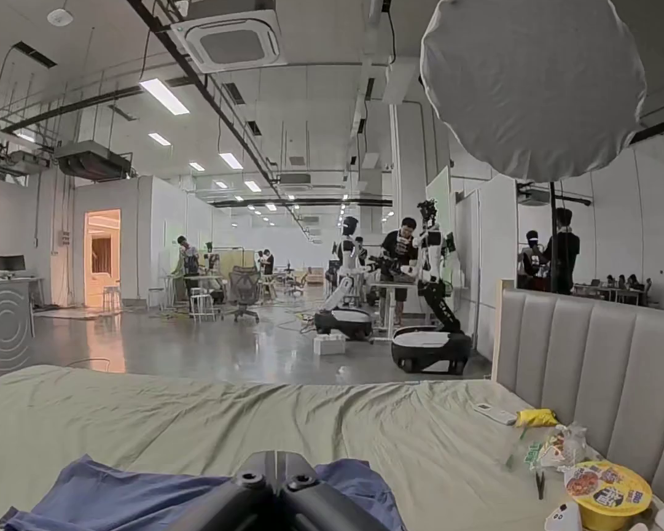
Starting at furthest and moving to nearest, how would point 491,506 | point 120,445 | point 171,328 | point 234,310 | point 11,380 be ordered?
point 234,310, point 171,328, point 11,380, point 120,445, point 491,506

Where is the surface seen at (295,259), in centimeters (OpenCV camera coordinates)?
(-78.4, -13.9, 758.3)

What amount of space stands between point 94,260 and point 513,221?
26.599ft

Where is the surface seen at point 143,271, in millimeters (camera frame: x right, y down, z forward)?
(-4030, 59, 6751)

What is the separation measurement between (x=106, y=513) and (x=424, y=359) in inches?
108.58

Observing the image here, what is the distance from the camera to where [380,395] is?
1091 millimetres

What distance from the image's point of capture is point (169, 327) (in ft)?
16.16

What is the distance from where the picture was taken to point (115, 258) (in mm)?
6882

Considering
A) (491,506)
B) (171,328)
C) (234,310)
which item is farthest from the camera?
(234,310)

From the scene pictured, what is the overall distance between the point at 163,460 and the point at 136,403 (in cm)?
37.1

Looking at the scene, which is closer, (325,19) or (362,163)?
(325,19)

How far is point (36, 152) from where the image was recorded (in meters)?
5.62

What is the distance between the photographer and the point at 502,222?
9.652 feet

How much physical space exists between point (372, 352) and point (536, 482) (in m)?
3.20

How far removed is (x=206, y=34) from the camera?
2.91 metres

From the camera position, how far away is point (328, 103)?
7.76 m

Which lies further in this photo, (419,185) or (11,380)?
(419,185)

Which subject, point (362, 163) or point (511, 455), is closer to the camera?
point (511, 455)

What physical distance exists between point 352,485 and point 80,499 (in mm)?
498

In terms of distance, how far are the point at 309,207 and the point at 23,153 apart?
660.5cm

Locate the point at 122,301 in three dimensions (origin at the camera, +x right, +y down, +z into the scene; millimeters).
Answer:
(-4511, 706, 6582)

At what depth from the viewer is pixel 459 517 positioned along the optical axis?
473 millimetres

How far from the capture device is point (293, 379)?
2.77 m
